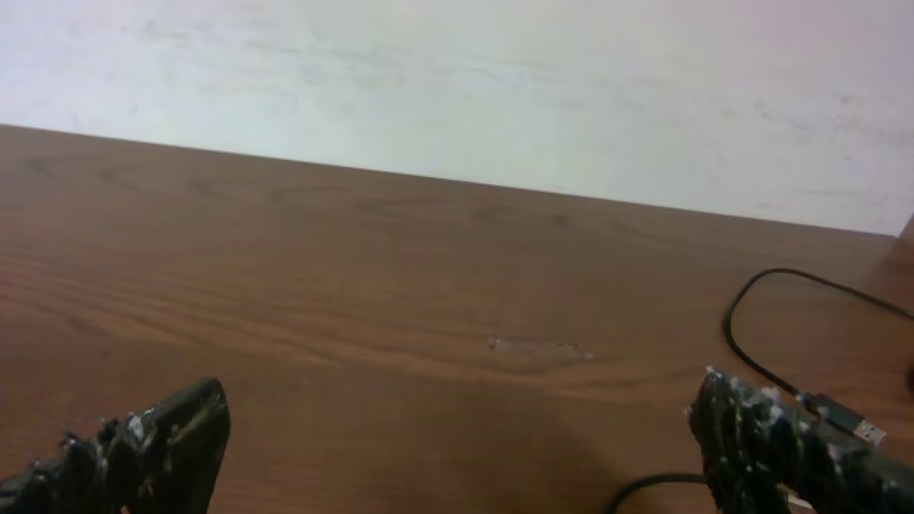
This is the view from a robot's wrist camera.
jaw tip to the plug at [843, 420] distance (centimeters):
36.4
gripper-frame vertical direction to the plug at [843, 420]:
down
